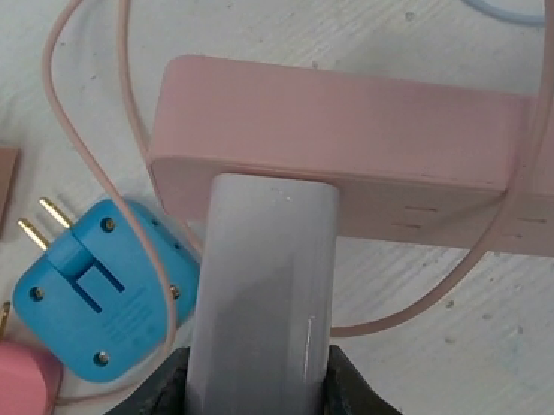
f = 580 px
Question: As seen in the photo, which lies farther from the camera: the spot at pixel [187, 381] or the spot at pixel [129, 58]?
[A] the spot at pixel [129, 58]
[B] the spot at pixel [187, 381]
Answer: [A] the spot at pixel [129, 58]

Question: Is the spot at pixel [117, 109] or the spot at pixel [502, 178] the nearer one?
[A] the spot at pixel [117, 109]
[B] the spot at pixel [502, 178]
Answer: [B] the spot at pixel [502, 178]

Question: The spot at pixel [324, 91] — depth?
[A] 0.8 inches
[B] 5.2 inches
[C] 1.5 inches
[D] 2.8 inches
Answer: [B] 5.2 inches

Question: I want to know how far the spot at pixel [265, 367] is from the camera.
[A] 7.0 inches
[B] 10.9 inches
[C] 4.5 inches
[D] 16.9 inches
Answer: [C] 4.5 inches

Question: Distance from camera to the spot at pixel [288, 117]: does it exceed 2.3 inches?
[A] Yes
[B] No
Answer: [A] Yes

